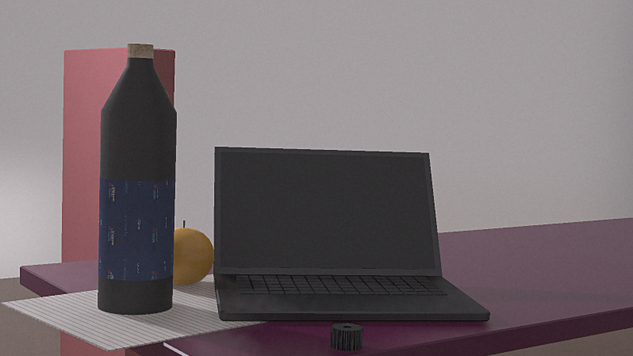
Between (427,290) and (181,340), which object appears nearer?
(181,340)

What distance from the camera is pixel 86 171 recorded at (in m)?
2.69

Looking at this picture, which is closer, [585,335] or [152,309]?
[152,309]

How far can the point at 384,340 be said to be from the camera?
992mm

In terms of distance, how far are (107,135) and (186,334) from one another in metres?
0.25

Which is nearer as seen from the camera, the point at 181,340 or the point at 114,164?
the point at 181,340

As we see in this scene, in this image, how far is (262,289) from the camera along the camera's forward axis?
1.16 meters

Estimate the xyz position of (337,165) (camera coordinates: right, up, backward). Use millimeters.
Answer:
(31, 19, -1348)

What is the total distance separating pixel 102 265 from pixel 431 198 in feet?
1.67

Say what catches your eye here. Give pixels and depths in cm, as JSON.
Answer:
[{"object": "gear", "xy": [347, 337], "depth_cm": 94.3}, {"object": "laptop", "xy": [330, 238], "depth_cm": 129.5}, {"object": "bottle", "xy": [137, 191], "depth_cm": 104.2}]

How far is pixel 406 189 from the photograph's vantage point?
1346 millimetres

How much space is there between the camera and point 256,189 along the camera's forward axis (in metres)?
1.31

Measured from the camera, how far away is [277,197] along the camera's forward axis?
1311 millimetres

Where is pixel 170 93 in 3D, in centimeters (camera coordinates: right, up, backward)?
(-40.0, 23.0, -250.3)

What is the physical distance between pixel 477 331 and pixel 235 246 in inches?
14.93

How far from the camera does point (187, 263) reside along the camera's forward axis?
3.905ft

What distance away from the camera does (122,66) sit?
2.47m

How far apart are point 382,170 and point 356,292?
25.3cm
